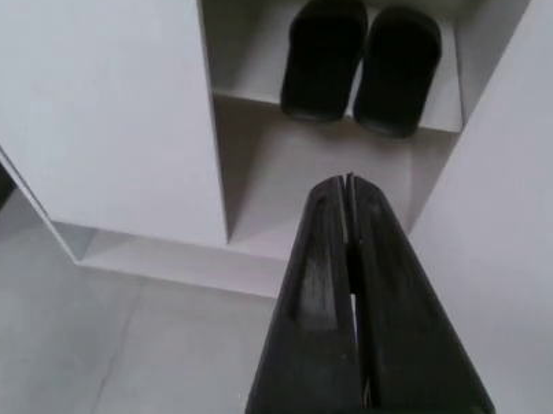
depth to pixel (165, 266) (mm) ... 872
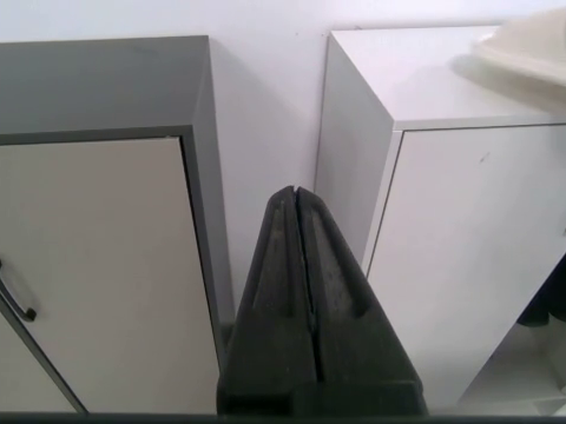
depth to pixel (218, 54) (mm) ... 601
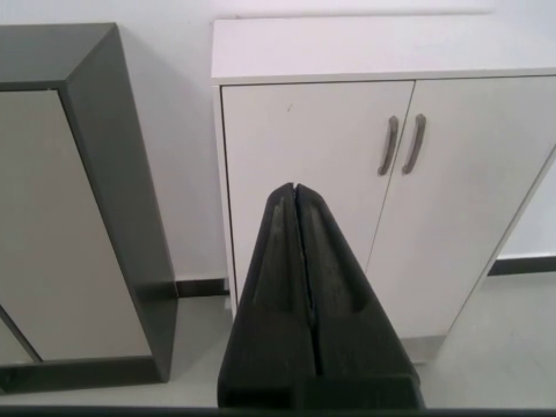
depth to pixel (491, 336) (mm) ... 1148
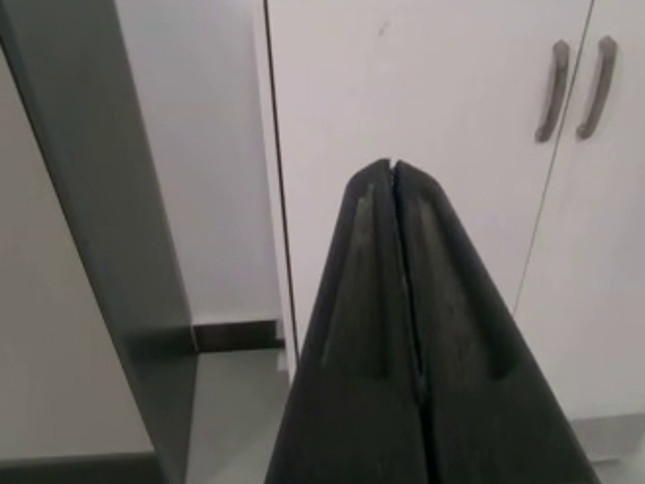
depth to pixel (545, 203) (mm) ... 688
